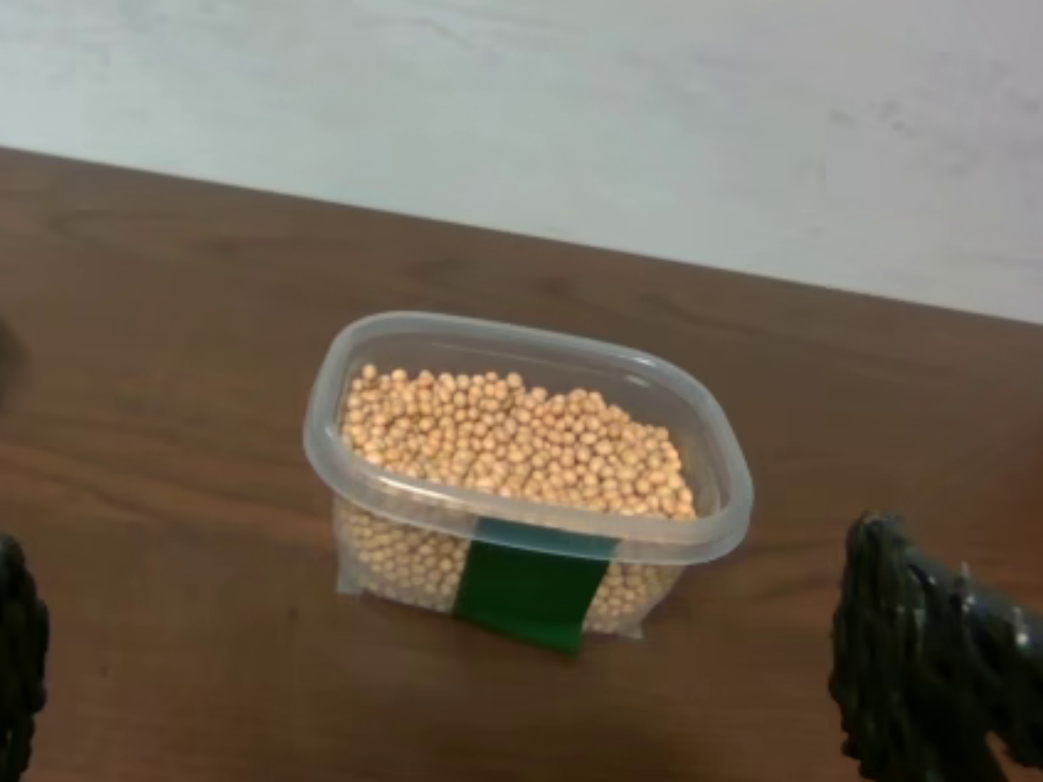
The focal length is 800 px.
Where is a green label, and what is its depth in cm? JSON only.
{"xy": [526, 588], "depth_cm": 27.8}
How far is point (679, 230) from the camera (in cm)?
62.1
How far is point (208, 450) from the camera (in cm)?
36.0
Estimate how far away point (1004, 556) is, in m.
0.370
